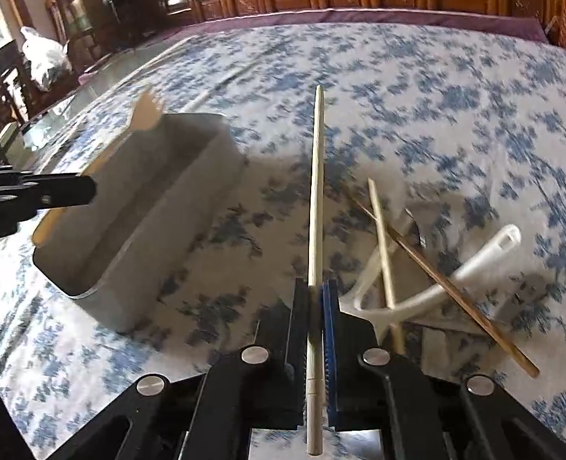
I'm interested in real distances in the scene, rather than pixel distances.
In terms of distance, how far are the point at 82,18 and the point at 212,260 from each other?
2064 millimetres

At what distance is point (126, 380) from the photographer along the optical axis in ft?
0.663

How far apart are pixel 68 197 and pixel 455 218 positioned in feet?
0.878

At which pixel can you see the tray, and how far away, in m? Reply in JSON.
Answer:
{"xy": [143, 243], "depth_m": 0.220}

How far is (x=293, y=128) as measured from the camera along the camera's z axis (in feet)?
1.145

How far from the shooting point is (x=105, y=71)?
2.725 ft

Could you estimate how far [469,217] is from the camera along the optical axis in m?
0.222

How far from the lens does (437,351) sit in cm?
16.8

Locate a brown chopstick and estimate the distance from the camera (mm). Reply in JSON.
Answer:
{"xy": [450, 291], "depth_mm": 180}

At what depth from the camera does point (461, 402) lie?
62mm

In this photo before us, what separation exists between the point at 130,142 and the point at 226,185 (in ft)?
0.409

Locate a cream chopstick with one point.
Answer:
[315,189]

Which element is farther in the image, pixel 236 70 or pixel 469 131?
pixel 236 70

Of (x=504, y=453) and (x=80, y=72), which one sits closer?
(x=504, y=453)

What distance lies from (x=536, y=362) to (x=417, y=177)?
174 millimetres

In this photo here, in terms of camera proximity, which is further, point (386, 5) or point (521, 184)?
point (386, 5)

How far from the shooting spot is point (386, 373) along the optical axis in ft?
0.241

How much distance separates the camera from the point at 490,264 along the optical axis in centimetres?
19.2

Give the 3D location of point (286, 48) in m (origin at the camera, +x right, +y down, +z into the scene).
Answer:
(0.001, -0.321, 0.531)

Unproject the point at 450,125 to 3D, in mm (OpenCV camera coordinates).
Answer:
(168, -105, 295)
